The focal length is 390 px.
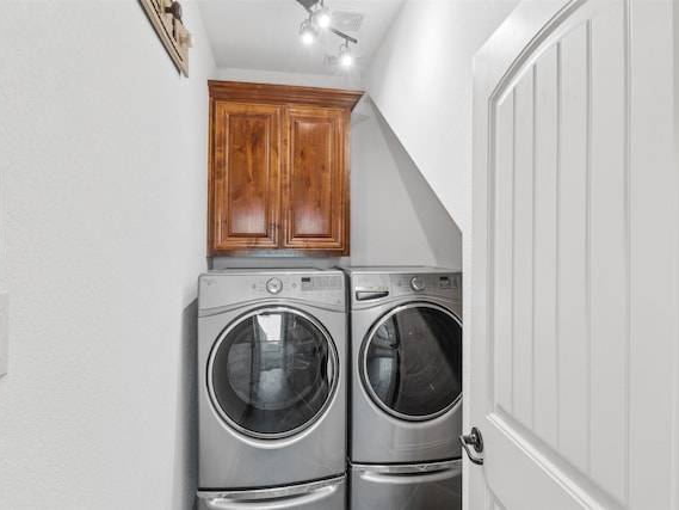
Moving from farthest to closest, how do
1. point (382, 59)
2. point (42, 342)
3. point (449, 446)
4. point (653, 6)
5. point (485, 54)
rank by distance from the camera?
point (382, 59) > point (449, 446) > point (485, 54) > point (42, 342) > point (653, 6)

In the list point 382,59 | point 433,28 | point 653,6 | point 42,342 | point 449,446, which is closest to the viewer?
point 653,6

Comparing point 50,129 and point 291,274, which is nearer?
point 50,129

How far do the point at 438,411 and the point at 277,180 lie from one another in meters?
1.55

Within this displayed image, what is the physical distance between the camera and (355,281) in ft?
6.11

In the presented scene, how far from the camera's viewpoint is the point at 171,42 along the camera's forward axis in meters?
1.35

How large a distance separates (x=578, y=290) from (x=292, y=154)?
6.45 feet

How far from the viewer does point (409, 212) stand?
2874 millimetres

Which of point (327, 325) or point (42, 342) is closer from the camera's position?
point (42, 342)

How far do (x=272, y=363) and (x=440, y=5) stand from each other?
1.65 meters

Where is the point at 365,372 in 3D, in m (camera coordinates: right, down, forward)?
(0.12, 0.55, 1.85)

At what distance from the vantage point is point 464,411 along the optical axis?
1352mm

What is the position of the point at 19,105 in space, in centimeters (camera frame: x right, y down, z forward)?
(-49, -23, 59)

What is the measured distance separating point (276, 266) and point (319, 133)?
36.0 inches

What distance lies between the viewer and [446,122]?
148 centimetres

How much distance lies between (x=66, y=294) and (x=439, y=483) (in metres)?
1.84

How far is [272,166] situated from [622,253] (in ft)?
6.67

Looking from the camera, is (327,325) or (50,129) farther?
(327,325)

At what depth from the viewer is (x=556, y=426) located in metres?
0.74

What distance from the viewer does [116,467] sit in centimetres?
95

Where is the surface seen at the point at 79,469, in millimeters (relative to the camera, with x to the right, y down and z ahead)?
(-514, 424, 767)

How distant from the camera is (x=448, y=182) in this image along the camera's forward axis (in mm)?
1465

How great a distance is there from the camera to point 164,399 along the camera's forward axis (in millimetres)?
1386
